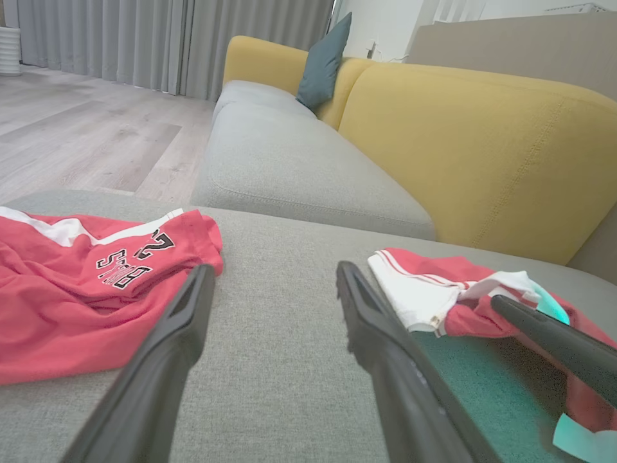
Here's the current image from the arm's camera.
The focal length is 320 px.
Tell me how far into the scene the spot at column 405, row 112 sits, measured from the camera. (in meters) ~1.077 m.
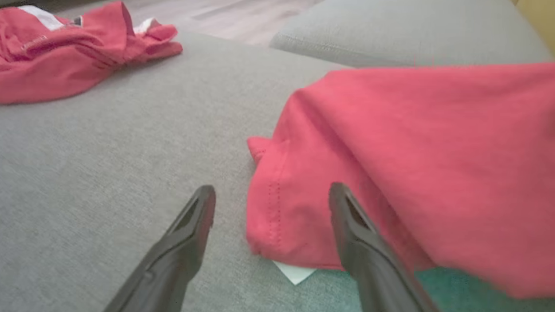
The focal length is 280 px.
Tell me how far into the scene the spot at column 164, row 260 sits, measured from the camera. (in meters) ~0.076 m.
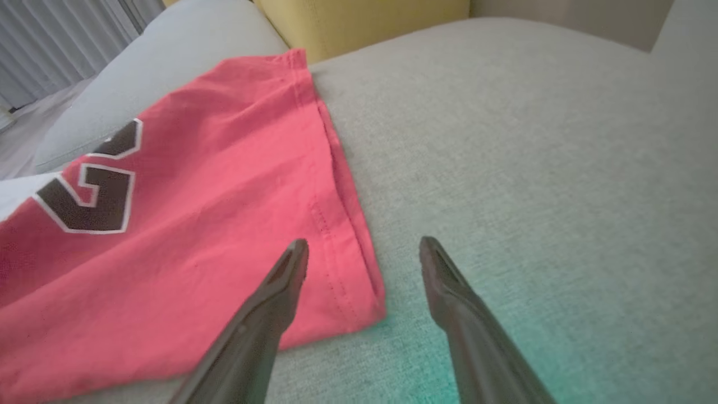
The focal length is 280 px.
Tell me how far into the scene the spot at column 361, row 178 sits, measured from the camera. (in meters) ~0.175 m.
